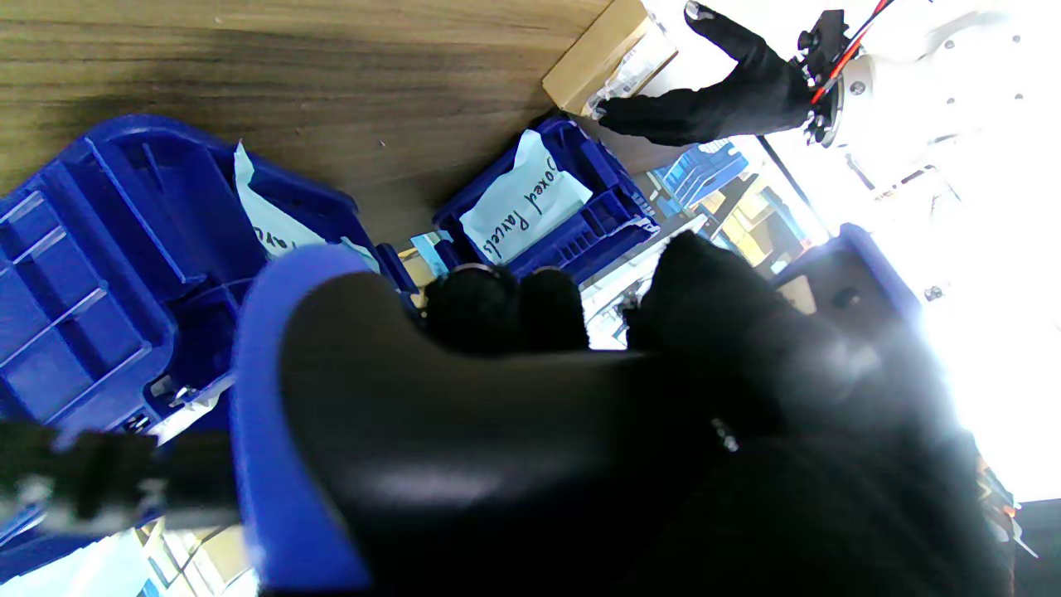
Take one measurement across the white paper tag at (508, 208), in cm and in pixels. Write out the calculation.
Real size ≈ 12.6 cm
Edge pixels: (472, 241), (556, 166)
Apparent size = √((556 - 472)² + (241 - 166)²) = 113 px
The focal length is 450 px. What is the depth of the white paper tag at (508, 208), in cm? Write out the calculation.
Distance = focal length × real size / apparent size = 450 × 12.6 / 113 = 50.2 cm
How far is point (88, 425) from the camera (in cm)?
17.6
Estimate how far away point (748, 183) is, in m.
1.085
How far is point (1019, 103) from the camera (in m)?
0.325
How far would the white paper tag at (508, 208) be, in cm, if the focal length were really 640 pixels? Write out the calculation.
Distance = focal length × real size / apparent size = 640 × 12.6 / 113 = 71.4 cm
